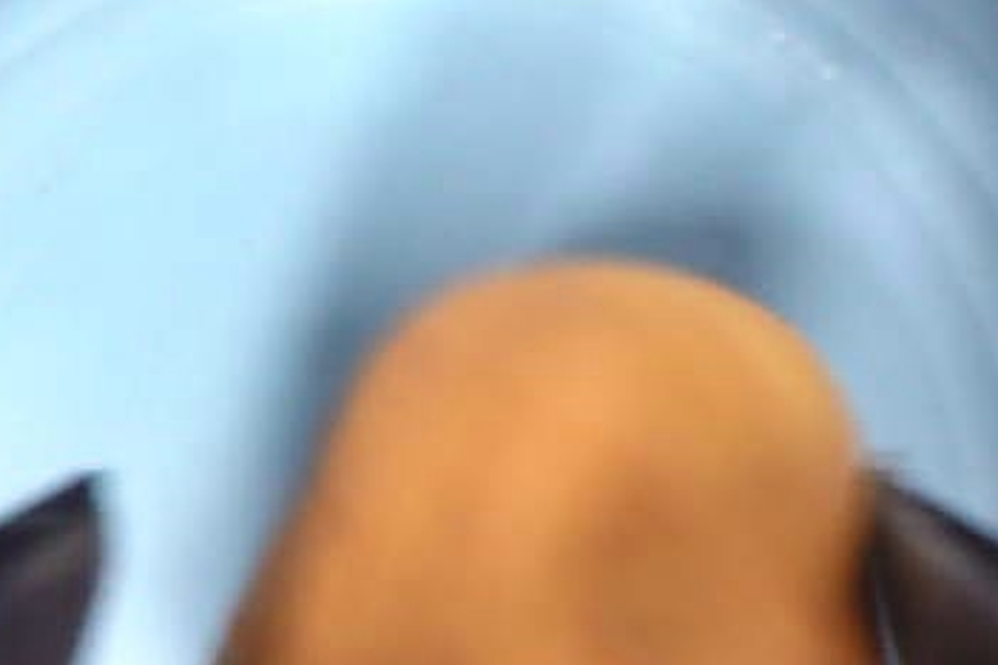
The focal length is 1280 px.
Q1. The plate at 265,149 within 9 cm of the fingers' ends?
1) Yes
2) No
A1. 1

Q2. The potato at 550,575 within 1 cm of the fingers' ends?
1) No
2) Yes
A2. 1

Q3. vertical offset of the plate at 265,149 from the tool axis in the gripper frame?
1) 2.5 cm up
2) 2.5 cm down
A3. 1

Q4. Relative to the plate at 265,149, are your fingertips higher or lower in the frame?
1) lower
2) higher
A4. 1

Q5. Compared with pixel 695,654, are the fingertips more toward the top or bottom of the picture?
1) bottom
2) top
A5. 2

